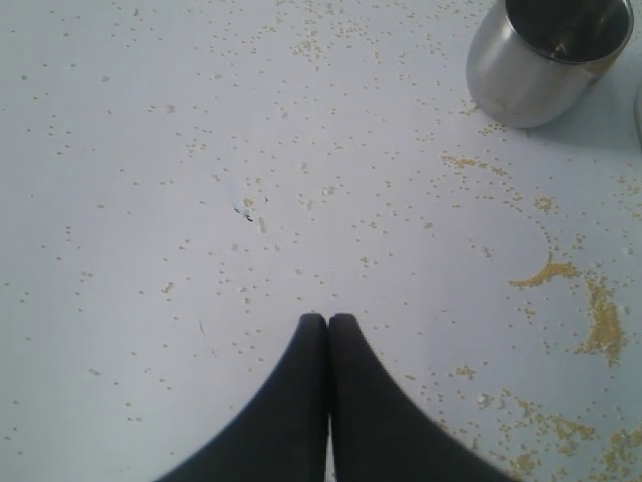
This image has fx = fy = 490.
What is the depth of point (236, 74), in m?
0.33
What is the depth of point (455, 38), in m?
0.34
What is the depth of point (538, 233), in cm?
29.3
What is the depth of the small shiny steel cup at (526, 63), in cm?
25.7
